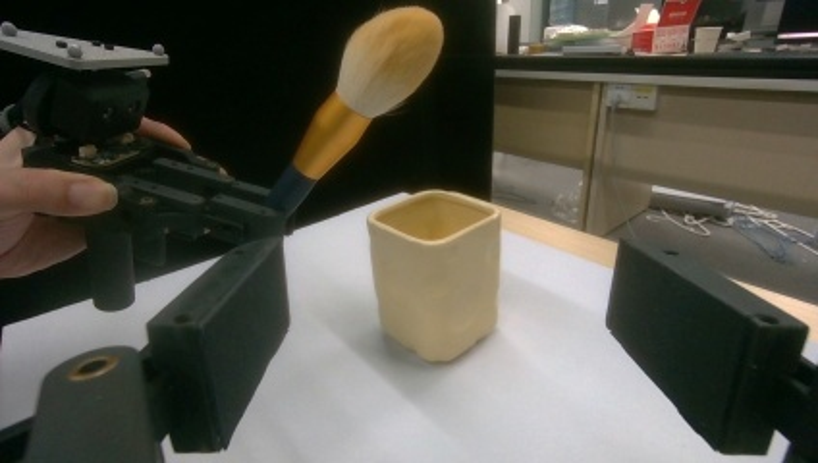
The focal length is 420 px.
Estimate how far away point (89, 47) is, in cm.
21.7
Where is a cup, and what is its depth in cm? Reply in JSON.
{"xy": [419, 286], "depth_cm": 29.1}
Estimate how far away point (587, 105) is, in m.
1.575
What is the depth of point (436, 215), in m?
0.364
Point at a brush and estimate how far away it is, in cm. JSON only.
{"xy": [396, 43], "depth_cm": 17.3}
